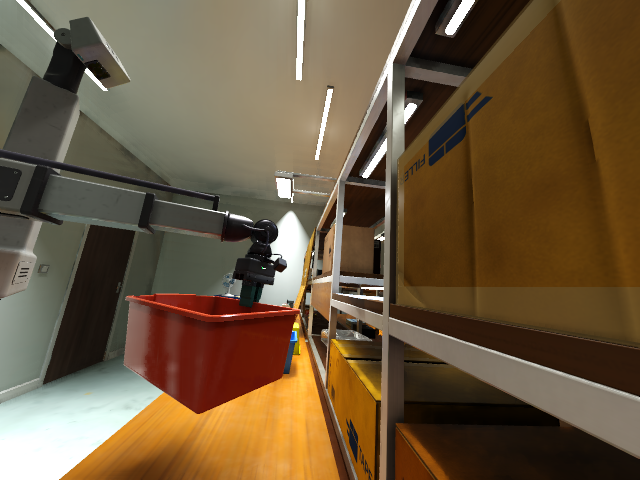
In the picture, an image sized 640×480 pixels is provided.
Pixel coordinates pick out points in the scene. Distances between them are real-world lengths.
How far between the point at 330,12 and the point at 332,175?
208.0 centimetres

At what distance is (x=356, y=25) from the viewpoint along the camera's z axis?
147.7cm

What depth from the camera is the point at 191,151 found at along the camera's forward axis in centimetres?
310.4

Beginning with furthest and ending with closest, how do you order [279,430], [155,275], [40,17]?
[155,275]
[40,17]
[279,430]

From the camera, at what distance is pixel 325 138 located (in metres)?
2.612

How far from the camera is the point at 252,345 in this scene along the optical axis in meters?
0.387

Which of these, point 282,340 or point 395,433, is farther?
point 282,340

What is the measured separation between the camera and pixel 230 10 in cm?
145.1

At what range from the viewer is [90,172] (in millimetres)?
480

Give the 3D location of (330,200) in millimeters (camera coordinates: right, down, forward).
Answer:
(53, -200, 1151)

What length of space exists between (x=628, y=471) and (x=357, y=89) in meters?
2.288

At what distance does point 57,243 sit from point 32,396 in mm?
1469

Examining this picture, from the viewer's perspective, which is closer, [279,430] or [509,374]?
[509,374]

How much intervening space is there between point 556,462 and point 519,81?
15.41 inches

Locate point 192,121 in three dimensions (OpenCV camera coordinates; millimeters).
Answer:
(-1403, -1304, 2508)

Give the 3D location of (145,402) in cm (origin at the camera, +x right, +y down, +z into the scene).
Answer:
(-170.2, 158.5, 222.3)

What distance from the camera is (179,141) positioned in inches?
114.07

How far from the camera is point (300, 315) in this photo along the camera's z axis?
2873mm

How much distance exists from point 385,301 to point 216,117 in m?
2.759

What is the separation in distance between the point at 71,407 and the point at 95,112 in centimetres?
294.0

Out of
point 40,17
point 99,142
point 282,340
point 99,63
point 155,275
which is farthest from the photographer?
point 155,275

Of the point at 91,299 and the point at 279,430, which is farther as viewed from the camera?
the point at 91,299

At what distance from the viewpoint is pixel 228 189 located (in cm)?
429.2
